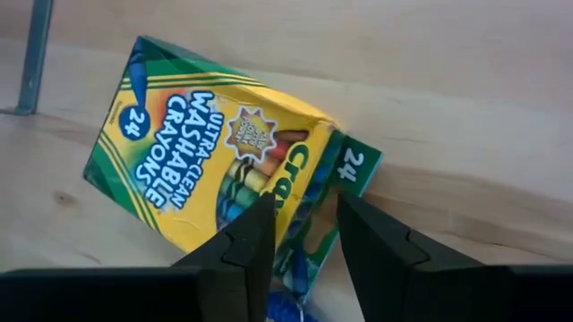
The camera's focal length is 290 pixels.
To center the crayon box near <219, 153> on the gripper's axis, what sideways and vertical motion is required? Answer in cm.
4 cm left, 2 cm up.
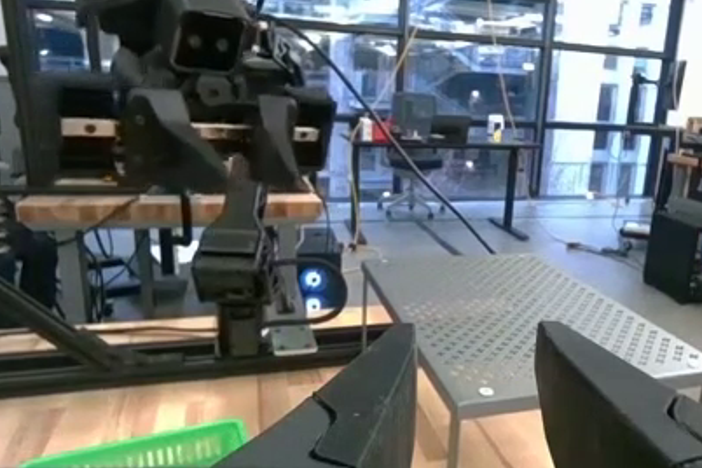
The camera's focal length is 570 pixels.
To center the green tray near <142, 451> on the gripper's axis, what sideways and vertical motion is required? Answer in cm.
24 cm left, 24 cm down.
